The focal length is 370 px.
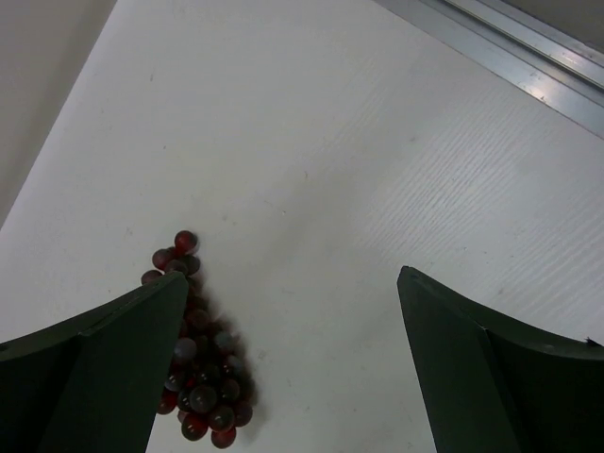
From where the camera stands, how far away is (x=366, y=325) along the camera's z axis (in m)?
0.28

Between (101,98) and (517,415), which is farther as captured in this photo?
(101,98)

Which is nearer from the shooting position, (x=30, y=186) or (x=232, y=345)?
(x=232, y=345)

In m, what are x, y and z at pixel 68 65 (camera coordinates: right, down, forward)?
(-0.324, -0.227, 0.506)

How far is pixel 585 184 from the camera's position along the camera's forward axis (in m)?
0.22

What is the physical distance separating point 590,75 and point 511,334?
0.750 ft

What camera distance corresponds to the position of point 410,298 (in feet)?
0.43

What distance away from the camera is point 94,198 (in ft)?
1.52

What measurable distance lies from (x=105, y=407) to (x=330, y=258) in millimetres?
222

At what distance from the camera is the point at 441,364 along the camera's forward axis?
0.336ft

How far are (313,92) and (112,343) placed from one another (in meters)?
0.28

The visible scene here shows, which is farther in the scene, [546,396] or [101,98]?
[101,98]

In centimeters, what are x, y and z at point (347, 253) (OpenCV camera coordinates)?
(3.4, 1.8, 29.1)

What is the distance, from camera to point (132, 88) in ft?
1.46

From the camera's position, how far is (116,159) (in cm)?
44.7

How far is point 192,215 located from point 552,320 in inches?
12.28

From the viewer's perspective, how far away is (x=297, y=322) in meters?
0.31

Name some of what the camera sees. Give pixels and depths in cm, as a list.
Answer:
- grapes (203, 369): 29.7 cm
